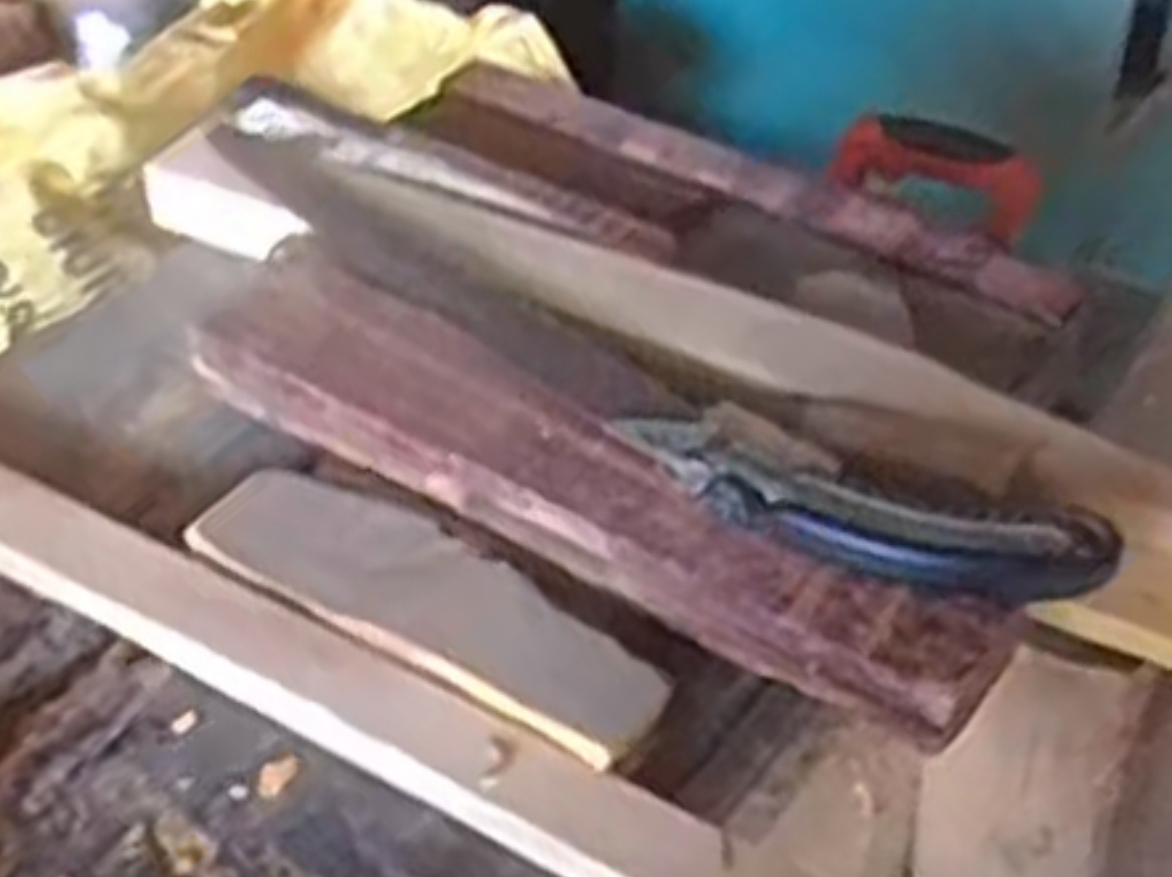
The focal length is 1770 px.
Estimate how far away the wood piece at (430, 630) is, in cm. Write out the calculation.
Edges: (228, 491), (660, 720)
True size ≈ 18.3 cm
Size in the image = √((660 − 228)² + (720 − 491)²) = 489 px
Depth = focal length × true size / size in the image = 1770 × 18.3 / 489 = 66.2 cm
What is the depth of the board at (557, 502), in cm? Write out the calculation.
Edges: (222, 300), (981, 703)
True size ≈ 34.2 cm
Size in the image = √((981 − 222)² + (703 − 300)²) = 859 px
Depth = focal length × true size / size in the image = 1770 × 34.2 / 859 = 70.5 cm
